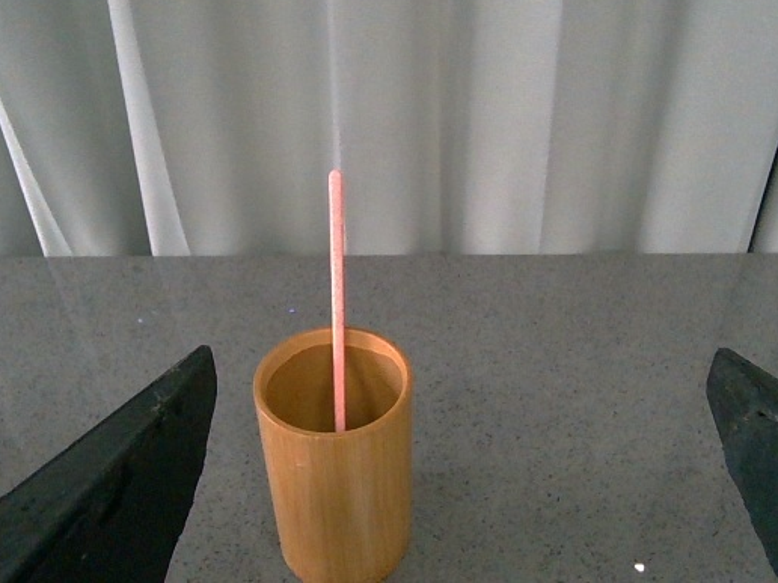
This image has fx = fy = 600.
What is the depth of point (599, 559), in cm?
35.7
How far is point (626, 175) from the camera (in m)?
0.636
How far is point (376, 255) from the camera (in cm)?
65.8
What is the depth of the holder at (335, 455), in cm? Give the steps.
True size ≈ 7.5 cm
Edge pixels: (264, 454), (410, 454)
Size in the image = 410 - 264 = 146 px
Depth = focal length · true size / size in the image = 600 · 7.5 / 146 = 30.8 cm
